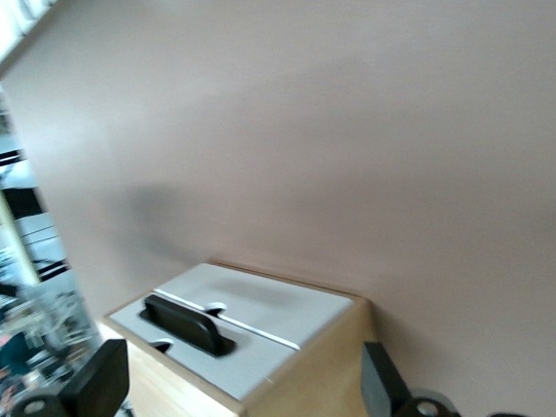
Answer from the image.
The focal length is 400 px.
How far does the handle at (185, 324) lie from the point of view of this shot?
Answer: 460mm
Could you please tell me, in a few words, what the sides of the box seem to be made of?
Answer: Light-coloured wood
What's the distance between the spot at pixel (174, 163) and the handle at (185, 324)?
Answer: 312mm
Depth reading at the spot at pixel (209, 250)?
Answer: 699mm
Looking at this photo, is the spot at pixel (106, 121) farther from the camera than the spot at pixel (265, 115)?
Answer: yes
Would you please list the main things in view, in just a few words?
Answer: Box with handle, gripper fingers, plain wall, blurry clutter
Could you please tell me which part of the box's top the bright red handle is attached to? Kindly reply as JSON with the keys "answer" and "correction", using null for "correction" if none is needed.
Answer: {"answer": "the grey panel nearer the camera", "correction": "the handle is black, not bright red"}
